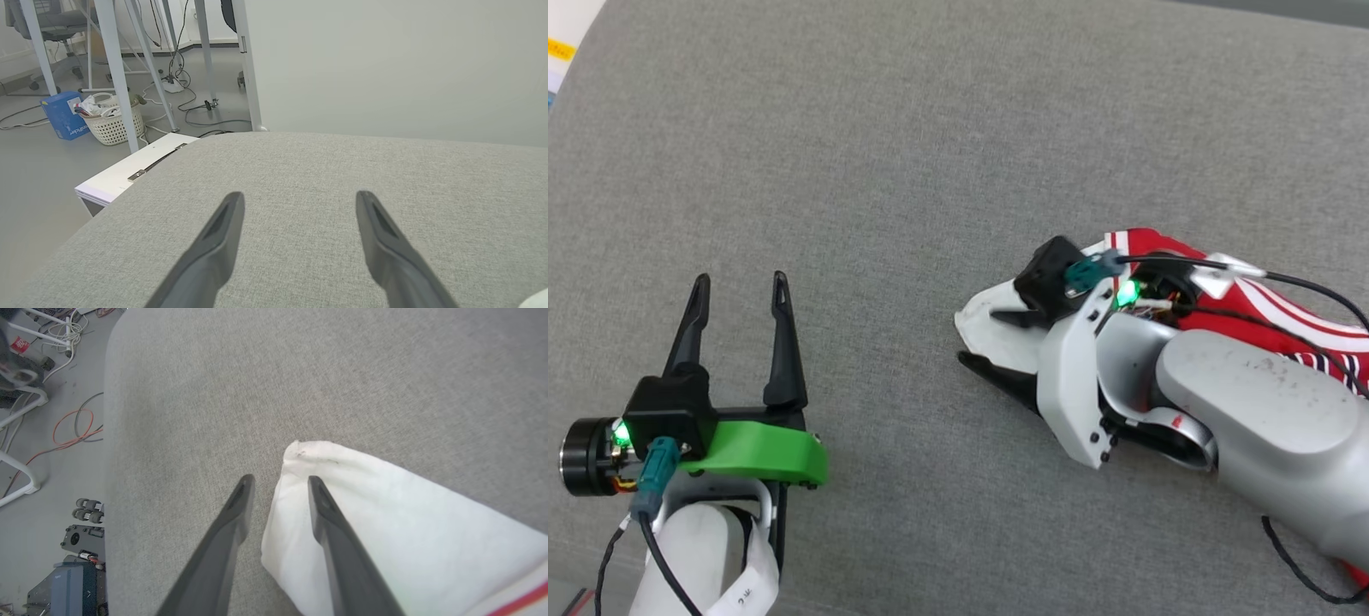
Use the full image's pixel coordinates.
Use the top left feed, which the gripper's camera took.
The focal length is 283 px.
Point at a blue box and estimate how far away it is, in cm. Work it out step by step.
Position in the image: (62, 113)
Edge pixels: (59, 92), (75, 138)
Span in the image = √((75 - 59)² + (138 - 92)²) = 49 px
Physical span ≈ 21.5 cm
Distance = focal length × physical span / span in the image = 283 × 21.5 / 49 = 124.2 cm
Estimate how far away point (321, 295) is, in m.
0.198
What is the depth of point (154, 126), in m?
1.385
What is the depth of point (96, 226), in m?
0.297
